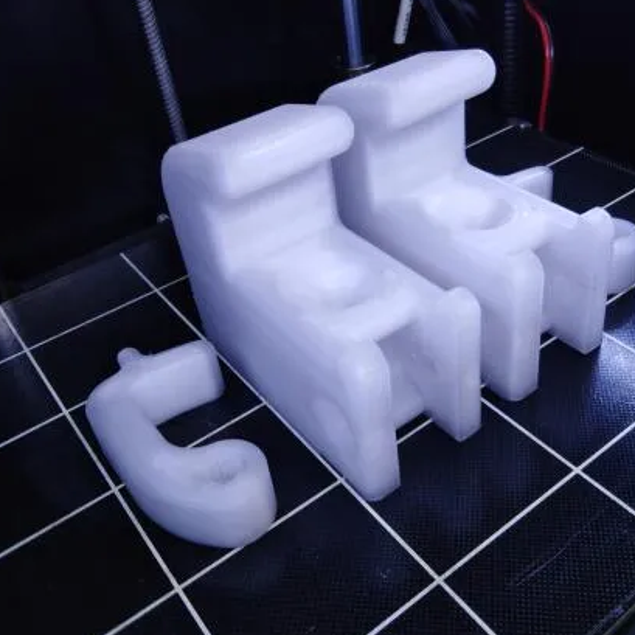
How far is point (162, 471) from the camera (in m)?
0.17
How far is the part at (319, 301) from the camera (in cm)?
18.5
